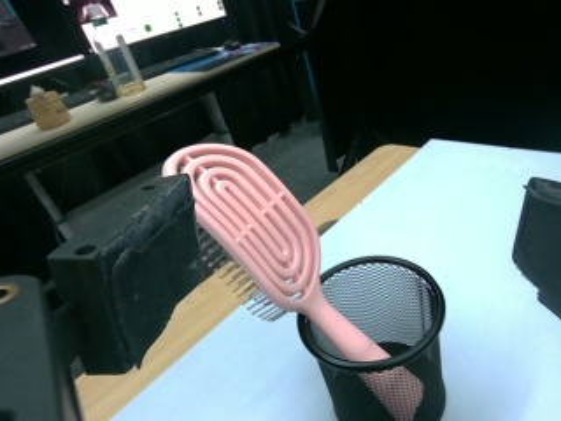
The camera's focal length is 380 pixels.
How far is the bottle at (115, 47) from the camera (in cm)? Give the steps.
Real size ≈ 7.9 cm
Opposite edges: (100, 55), (125, 43)
Size in pixels = √((125 − 100)² + (55 − 43)²) = 28 px
Distance from the camera = focal length × real size / size in pixels = 380 × 7.9 / 28 = 107.2 cm
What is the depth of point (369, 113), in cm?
151.9
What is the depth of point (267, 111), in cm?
248.1
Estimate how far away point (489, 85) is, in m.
1.183
